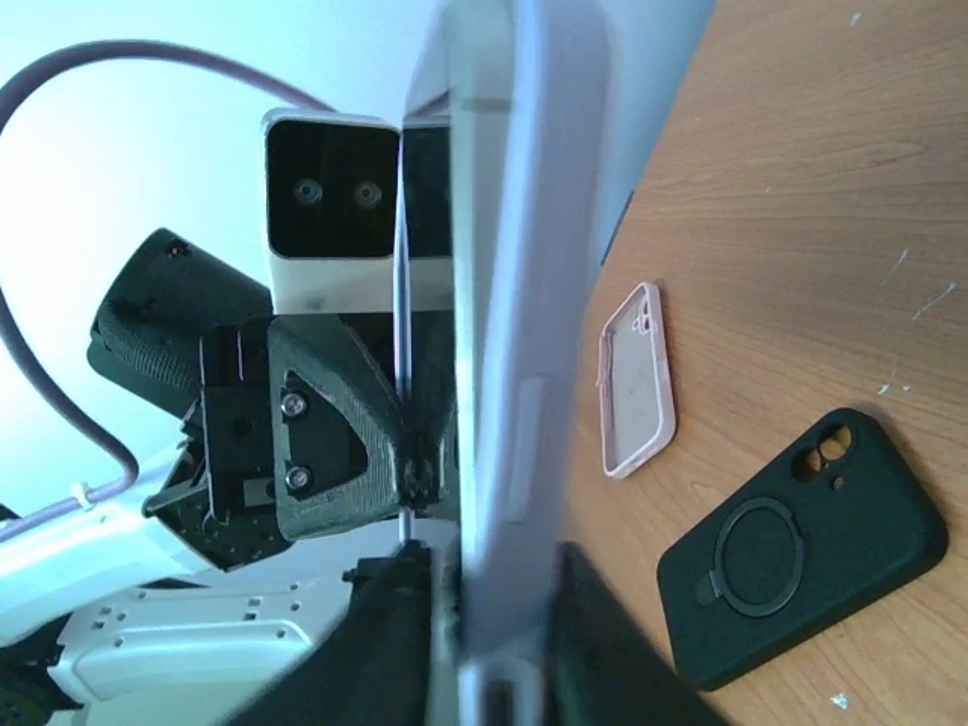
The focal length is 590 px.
**open gripper how much for the black phone case at (791,555)? A rough figure will do.**
8 centimeters

**Which of these two is further from the camera: the black phone case at (791,555), the white case at (632,362)?**
the white case

